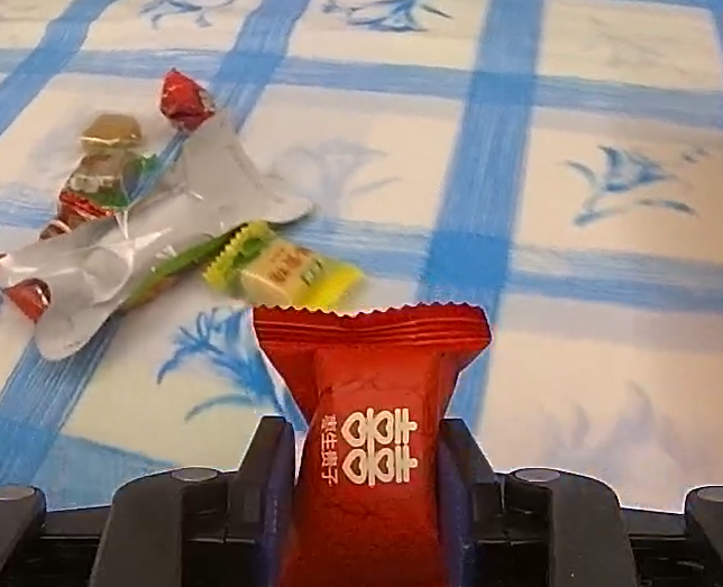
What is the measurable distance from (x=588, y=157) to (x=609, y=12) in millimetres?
120

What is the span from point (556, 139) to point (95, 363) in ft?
0.636

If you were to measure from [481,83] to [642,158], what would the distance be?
82mm

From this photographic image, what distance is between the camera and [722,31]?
1.236 ft

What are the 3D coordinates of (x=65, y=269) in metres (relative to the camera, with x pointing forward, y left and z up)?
(0.257, 0.094, 0.007)

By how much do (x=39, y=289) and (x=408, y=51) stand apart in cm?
20.7

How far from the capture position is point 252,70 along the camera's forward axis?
0.378 metres

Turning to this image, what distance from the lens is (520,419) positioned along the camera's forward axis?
0.772 feet

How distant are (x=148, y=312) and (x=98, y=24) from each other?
222mm

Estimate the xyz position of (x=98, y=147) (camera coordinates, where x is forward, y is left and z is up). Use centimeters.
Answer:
(33.5, 10.9, 6.0)

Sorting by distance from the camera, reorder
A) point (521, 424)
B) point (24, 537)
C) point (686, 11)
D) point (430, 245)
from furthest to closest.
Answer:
point (686, 11)
point (430, 245)
point (521, 424)
point (24, 537)

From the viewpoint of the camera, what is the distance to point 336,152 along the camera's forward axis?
330 mm

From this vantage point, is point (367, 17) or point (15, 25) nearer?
point (367, 17)

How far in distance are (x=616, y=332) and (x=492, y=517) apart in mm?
170

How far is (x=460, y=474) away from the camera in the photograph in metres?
0.110

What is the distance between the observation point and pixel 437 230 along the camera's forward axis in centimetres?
29.4

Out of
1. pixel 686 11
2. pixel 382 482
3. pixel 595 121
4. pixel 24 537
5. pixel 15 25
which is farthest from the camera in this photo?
pixel 15 25

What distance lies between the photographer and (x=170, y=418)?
0.244m

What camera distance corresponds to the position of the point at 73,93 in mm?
377

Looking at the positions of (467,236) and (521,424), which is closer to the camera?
(521,424)

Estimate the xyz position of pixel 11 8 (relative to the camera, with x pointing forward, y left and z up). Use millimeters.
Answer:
(452, 209, 168)

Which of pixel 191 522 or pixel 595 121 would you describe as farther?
pixel 595 121

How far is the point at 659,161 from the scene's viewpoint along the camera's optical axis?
1.029 ft
